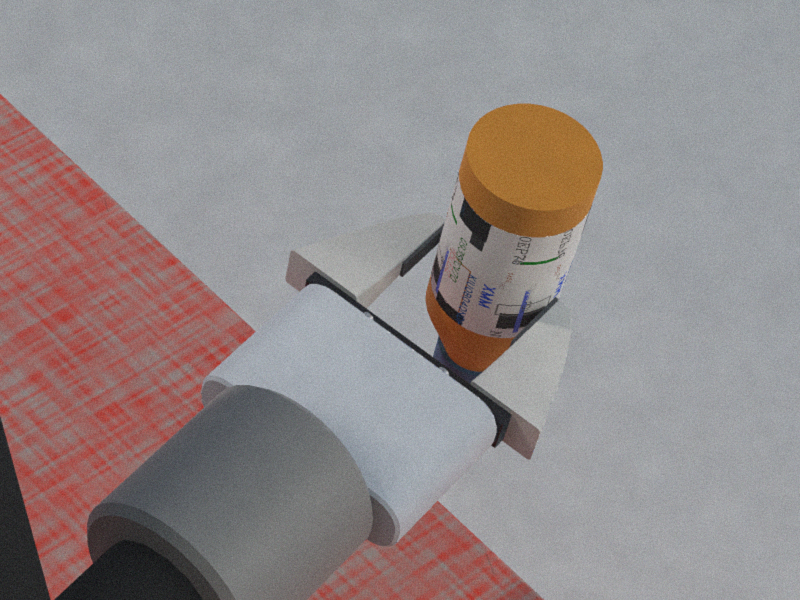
So how far away from us is the bottle at pixel (509, 231) in this picture in cm?
Answer: about 85.3 cm
what is distance of the surface at (530, 170) to the camera
(Unit: cm)
Answer: about 85.2 cm
I'd like the distance from the camera to the surface at (496, 135). (Unit: cm)
Answer: about 86.0 cm
How far back from the lens is the surface at (284, 447) in cm?
Answer: about 80.2 cm
The surface at (221, 127) is further than the surface at (406, 339) by how much in cm?
Answer: about 146.3 cm
Not the pixel distance, the real one: how far is the surface at (201, 475) from the bottle at pixel (509, 231) in cm?
Answer: about 14.4 cm
I'm wondering how far the surface at (519, 333) is from the surface at (221, 127). (Unit: cm)
Answer: about 147.5 cm
